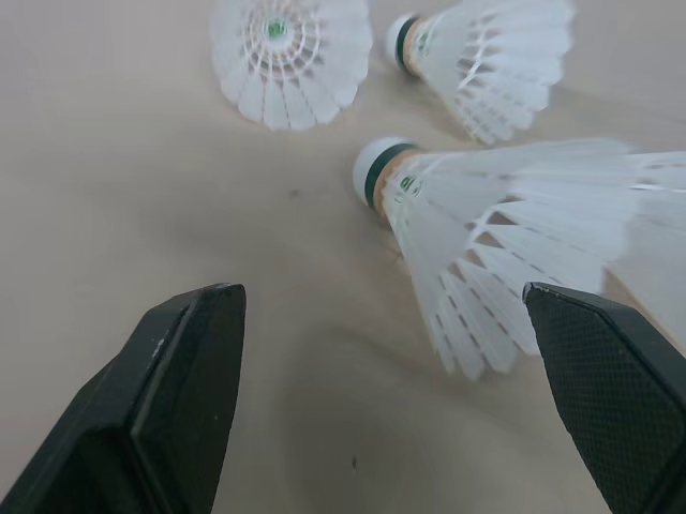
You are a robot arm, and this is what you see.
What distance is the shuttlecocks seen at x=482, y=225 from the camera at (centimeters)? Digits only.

11

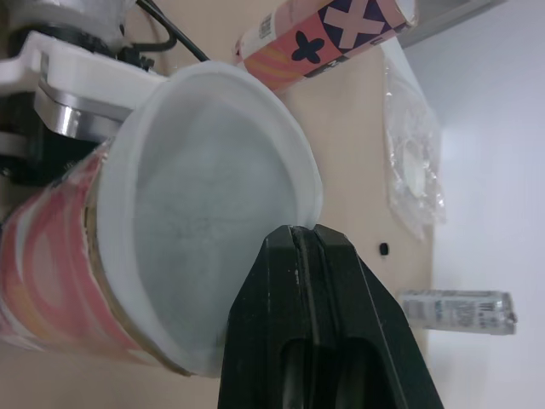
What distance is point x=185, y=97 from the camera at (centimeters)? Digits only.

8

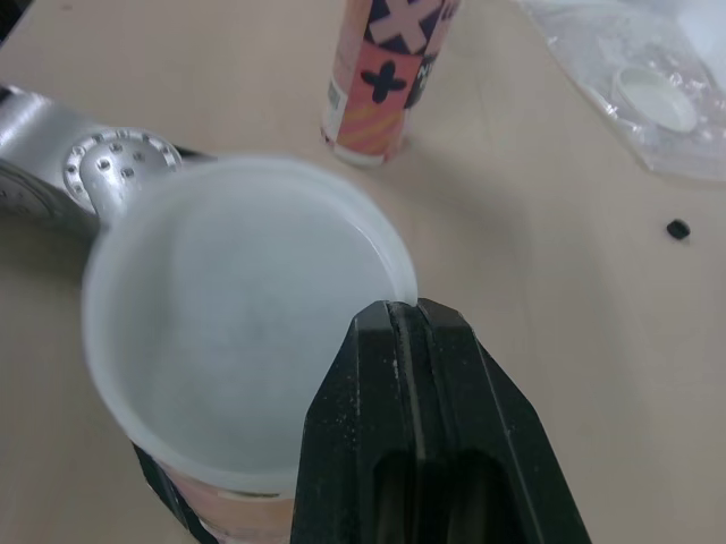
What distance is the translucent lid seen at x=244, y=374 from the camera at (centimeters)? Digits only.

10

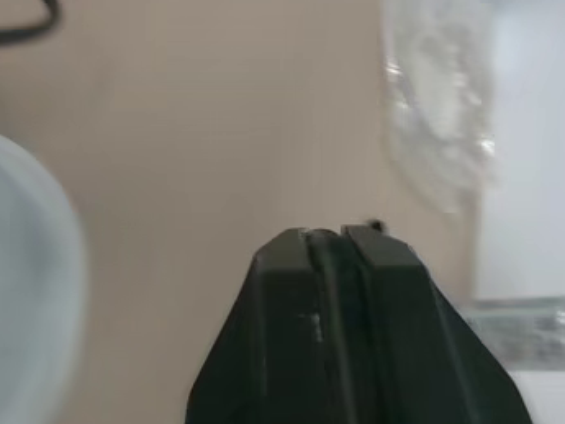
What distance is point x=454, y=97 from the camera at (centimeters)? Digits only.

67

